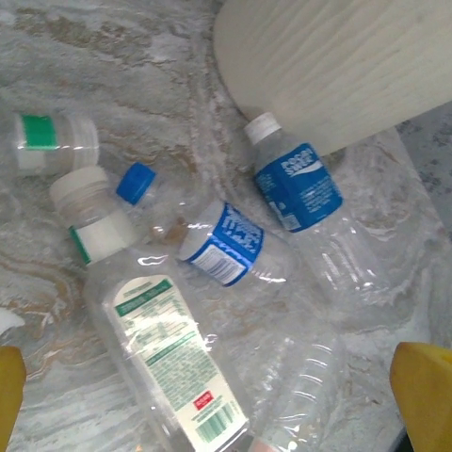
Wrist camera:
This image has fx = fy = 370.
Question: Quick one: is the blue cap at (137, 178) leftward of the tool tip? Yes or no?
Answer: yes

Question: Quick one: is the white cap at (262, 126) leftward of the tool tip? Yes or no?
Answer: no

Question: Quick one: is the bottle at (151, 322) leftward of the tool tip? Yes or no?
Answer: yes

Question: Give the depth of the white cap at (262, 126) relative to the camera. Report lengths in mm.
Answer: 351 millimeters

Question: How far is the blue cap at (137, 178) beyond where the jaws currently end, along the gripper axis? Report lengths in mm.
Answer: 187 millimeters

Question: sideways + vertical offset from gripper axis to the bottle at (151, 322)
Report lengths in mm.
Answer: left 33 millimeters and down 79 millimeters

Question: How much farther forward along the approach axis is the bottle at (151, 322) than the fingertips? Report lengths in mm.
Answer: 110 millimeters

